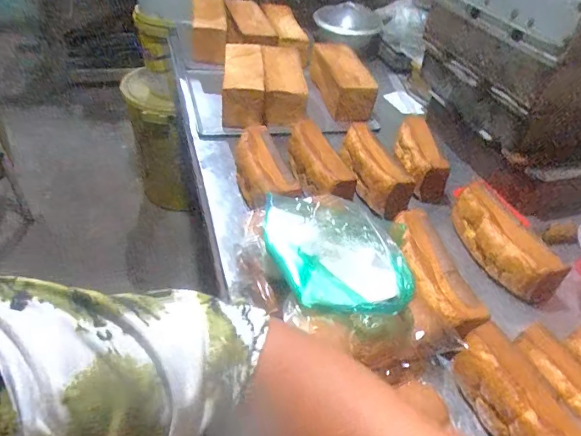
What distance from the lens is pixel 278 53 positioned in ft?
3.57

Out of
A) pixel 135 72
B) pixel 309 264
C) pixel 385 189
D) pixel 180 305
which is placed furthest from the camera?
pixel 135 72

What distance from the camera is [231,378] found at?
0.750ft

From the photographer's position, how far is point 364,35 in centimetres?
130.2

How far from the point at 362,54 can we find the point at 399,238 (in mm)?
880

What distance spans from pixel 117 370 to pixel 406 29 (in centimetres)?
131.0

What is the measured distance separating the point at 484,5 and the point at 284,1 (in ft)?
2.93

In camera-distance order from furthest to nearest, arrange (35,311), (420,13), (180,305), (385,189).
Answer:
(420,13)
(385,189)
(180,305)
(35,311)

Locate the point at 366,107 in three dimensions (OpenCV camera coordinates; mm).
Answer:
(182, -265, 1022)

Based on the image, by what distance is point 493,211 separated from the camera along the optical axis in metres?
0.72

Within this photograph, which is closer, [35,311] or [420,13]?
[35,311]

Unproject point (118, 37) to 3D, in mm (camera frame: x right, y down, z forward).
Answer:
(-882, -924, 2183)

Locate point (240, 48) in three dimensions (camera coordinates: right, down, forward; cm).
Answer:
(-12.9, -44.1, 110.7)

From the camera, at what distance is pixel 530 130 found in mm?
780

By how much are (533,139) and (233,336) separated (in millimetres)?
758

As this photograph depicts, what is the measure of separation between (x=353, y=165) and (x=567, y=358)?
0.48 m

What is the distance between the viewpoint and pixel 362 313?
0.51 metres

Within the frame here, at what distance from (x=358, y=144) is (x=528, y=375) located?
513 millimetres

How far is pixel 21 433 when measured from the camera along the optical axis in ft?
0.54

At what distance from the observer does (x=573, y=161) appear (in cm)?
80.8

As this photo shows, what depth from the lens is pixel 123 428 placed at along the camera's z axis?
0.19 m

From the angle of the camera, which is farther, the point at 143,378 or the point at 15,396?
the point at 143,378
